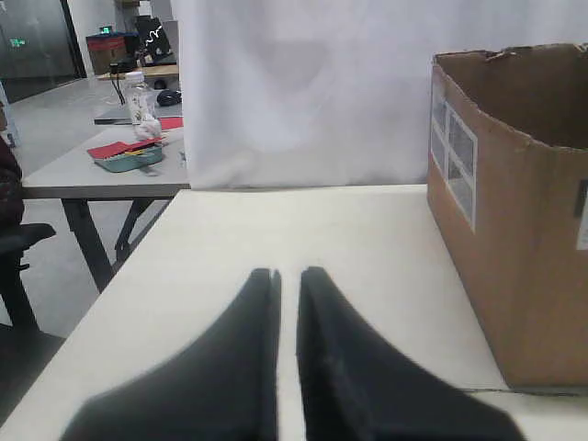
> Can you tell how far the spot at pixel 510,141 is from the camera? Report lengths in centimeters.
28.5 centimeters
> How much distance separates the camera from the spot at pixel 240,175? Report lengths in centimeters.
71.7 centimeters
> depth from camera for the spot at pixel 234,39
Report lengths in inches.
24.7 inches
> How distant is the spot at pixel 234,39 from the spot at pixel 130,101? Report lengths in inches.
23.4 inches
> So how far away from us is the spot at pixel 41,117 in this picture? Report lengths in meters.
4.691 meters
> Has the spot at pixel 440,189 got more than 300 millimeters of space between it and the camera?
yep
